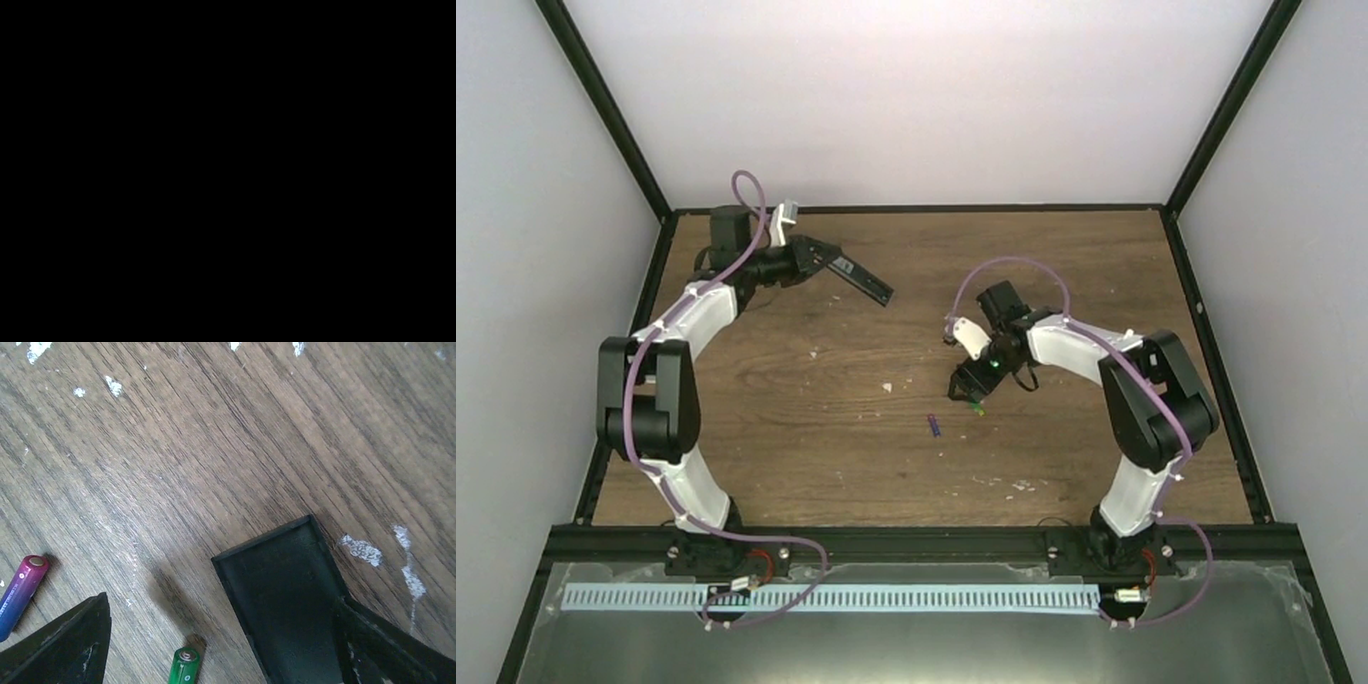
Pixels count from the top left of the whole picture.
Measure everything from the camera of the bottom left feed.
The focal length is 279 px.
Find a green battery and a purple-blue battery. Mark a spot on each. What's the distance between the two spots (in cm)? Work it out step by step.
Green battery: at (184, 666), depth ~ 10.5 cm
Purple-blue battery: at (21, 595), depth ~ 12.0 cm
Difference across the image ~ 7.7 cm
Depth difference = 12.0 - 10.5 = 1.5 cm
Total distance = sqrt(difference across the image**2 + depth difference**2) = sqrt(7.7**2 + 1.5**2) = 7.8 cm
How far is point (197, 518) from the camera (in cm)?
11.1
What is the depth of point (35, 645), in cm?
6.1
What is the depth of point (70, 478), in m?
0.122
